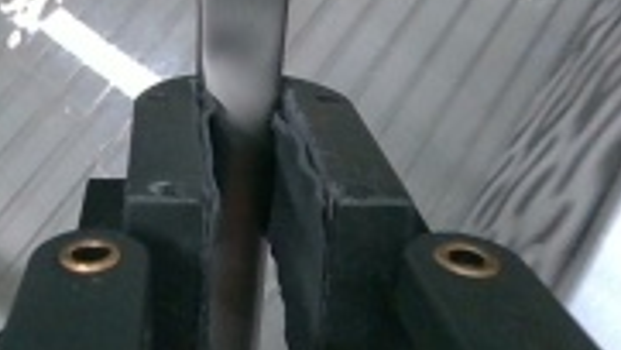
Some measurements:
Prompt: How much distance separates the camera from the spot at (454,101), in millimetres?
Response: Roughly 202 millimetres from the viewpoint.

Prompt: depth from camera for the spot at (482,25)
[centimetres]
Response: Roughly 21.0 centimetres.

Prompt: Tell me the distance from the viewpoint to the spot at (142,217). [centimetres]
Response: Somewhere near 6.9 centimetres.

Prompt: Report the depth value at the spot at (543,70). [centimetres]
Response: Around 21.0 centimetres.

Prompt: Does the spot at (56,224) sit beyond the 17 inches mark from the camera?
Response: Nope.

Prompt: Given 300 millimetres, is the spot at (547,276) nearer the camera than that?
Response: Yep.

